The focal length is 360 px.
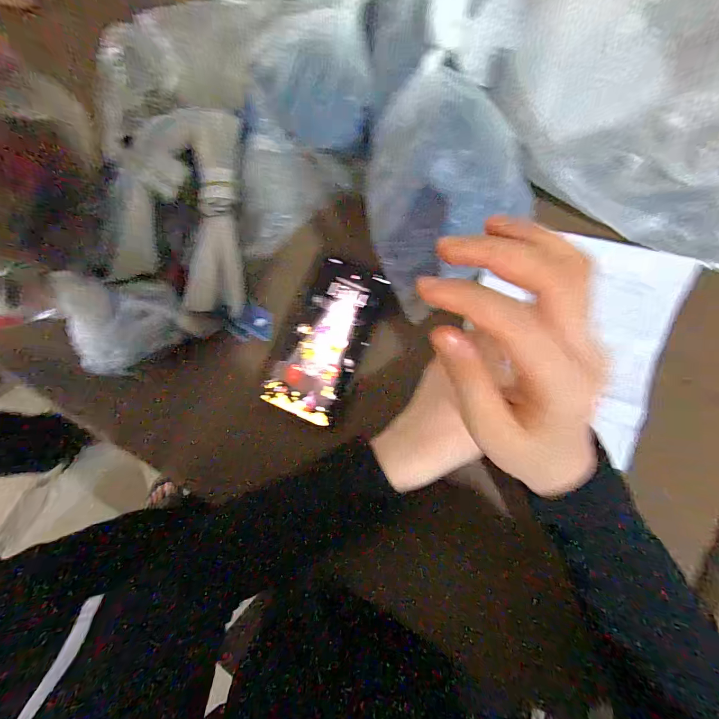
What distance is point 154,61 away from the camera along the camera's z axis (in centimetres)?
33.3

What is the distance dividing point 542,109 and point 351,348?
23.3 centimetres

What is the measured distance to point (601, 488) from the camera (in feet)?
0.91

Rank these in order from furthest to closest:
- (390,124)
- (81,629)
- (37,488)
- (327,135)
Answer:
1. (37,488)
2. (327,135)
3. (390,124)
4. (81,629)

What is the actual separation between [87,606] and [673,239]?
0.54 meters

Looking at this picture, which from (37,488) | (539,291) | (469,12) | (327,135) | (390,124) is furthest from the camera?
(37,488)

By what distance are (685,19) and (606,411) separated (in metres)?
0.28

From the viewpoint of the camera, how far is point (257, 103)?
33.3 cm

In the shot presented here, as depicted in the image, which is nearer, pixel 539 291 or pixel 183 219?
pixel 539 291

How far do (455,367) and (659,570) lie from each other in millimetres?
213

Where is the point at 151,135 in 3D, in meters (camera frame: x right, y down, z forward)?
(-0.185, -0.199, 0.314)

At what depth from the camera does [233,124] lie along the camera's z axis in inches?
13.19

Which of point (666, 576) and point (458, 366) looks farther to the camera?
point (666, 576)

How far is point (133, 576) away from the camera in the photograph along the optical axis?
0.25 m

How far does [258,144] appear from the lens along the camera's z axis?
33.5 cm

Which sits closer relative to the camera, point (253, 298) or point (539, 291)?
point (539, 291)

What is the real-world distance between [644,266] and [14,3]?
78.1 cm

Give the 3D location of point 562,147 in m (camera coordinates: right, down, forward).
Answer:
(0.151, -0.158, 0.277)

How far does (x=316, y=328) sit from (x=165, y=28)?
0.990 feet

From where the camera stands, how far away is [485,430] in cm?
17.8

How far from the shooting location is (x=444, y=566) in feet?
1.00

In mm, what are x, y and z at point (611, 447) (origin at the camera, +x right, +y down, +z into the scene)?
(224, 79, 330)

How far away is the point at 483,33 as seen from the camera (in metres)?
0.25
